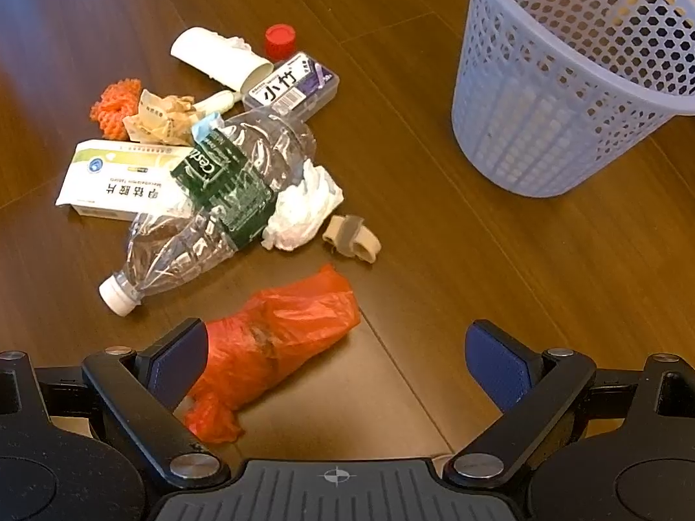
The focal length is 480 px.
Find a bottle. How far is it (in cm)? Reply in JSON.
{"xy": [173, 248], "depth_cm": 36.5}
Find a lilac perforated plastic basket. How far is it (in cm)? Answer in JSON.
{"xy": [619, 61], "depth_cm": 38.0}
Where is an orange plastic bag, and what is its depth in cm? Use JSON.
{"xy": [281, 327], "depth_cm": 32.4}
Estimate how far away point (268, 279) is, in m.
0.389
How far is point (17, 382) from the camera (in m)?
0.064
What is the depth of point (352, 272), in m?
0.391
